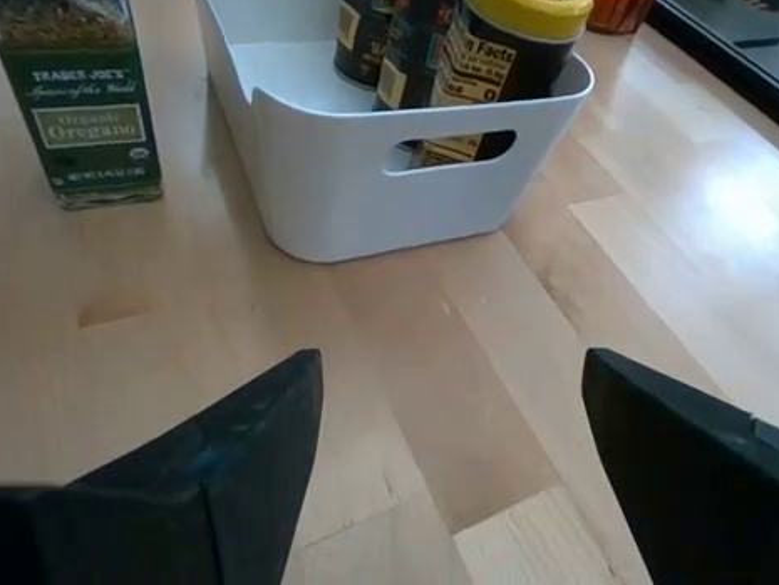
- What is the camera-relative position of the green-lidded jar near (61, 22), in centimeters, with the axes x forward, y right, z down?
= (17.1, -11.2, -8.2)
